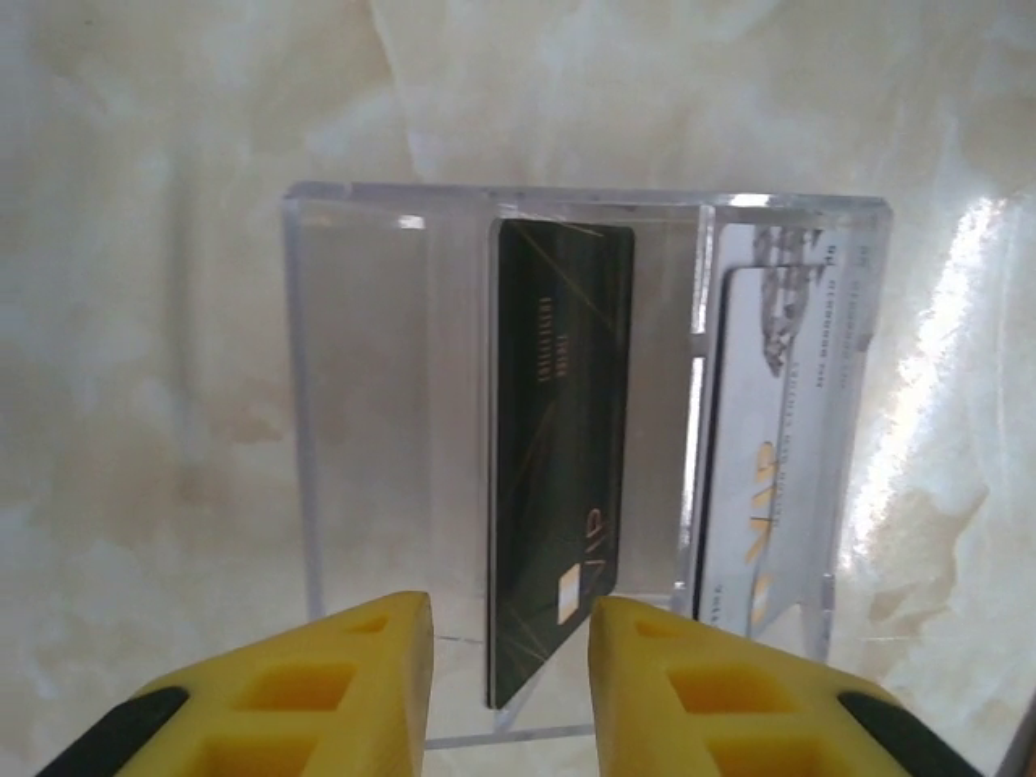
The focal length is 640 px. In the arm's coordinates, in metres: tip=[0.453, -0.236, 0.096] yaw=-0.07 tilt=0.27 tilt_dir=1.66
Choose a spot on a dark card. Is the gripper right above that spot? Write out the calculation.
Dark card: at (559, 437)
Going straight down, the gripper lands at: (516, 584)
Error right in the image ≈ 0.008 m
Error up in the image ≈ 0.022 m
Image right, in the arm's axes = (cos(yaw), sin(yaw)) = (cos(-0.07), sin(-0.07)) = (0.998, -0.070)
Image up, in the arm's axes = (-sin(yaw), cos(yaw)) = (0.070, 0.998)
Move = error right × image right + error up × image up = 0.008 × (0.998, -0.070) + 0.022 × (0.070, 0.998) = (0.010, 0.021) m
New position = tip + move = (0.453, -0.236) + (0.010, 0.021) = (0.463, -0.215) m
Length of the move = √(0.010² + 0.021²) = 0.023 m
Lined up (within 0.02 m)? 0.023 ≥ 0.02, so no
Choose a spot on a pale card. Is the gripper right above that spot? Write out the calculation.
Pale card: at (781, 454)
Going straight down, the gripper lands at: (516, 584)
Error right in the image ≈ 0.056 m
Error up in the image ≈ 0.014 m
Image right, in the arm's axes = (cos(yaw), sin(yaw)) = (cos(-0.07), sin(-0.07)) = (0.998, -0.070)
Image up, in the arm's axes = (-sin(yaw), cos(yaw)) = (0.070, 0.998)
Move = error right × image right + error up × image up = 0.056 × (0.998, -0.070) + 0.014 × (0.070, 0.998) = (0.057, 0.010) m
New position = tip + move = (0.453, -0.236) + (0.057, 0.010) = (0.510, -0.226) m
Length of the move = √(0.057² + 0.010²) = 0.058 m
Lined up (within 0.02 m)? 0.058 ≥ 0.02, so no
